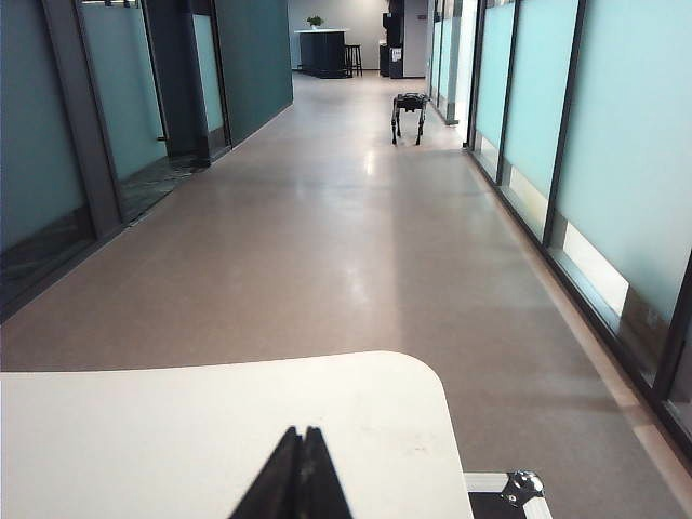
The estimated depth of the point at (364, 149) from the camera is 377.8 centimetres.
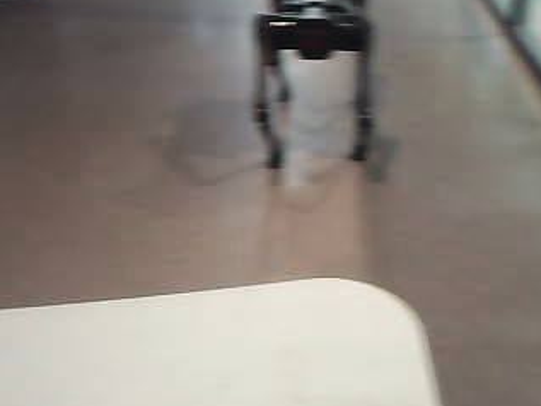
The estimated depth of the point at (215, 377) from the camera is 36.3 centimetres.
